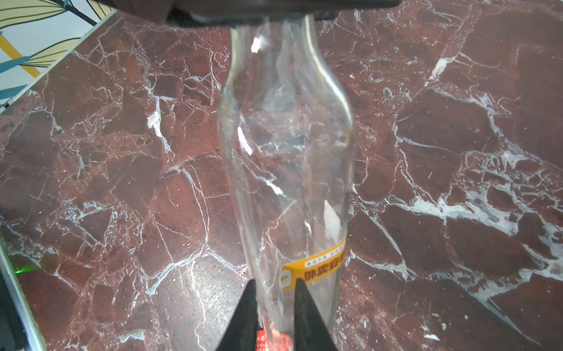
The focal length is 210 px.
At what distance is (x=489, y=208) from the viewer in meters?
0.22

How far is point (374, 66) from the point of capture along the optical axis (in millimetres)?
271

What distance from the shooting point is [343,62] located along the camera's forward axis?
277mm

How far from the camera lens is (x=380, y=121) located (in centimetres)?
25.2

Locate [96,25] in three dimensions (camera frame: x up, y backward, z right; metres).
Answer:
(0.255, -0.359, -0.338)

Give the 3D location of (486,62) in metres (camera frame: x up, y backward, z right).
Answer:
(0.127, -0.257, 0.247)

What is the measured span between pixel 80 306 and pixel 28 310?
71 mm

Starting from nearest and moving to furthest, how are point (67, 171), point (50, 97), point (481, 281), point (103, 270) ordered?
point (481, 281), point (103, 270), point (67, 171), point (50, 97)

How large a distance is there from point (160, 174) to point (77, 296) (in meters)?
0.16

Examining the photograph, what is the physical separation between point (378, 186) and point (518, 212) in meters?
0.13

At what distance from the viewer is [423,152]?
239mm

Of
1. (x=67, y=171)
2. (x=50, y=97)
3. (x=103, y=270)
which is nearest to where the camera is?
(x=103, y=270)

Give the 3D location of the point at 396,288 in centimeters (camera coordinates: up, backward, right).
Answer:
(-10.4, -21.0, 11.3)

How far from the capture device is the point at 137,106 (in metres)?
0.30

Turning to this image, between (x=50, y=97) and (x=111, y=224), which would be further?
(x=50, y=97)

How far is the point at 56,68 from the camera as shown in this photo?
334 millimetres

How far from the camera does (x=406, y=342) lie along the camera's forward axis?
0.653 ft

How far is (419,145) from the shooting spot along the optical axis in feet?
0.79

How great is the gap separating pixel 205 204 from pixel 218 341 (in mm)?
202

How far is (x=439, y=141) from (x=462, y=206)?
0.225ft

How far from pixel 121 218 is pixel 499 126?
0.46 meters

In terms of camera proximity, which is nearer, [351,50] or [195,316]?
[195,316]

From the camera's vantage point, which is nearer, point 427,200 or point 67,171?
point 427,200
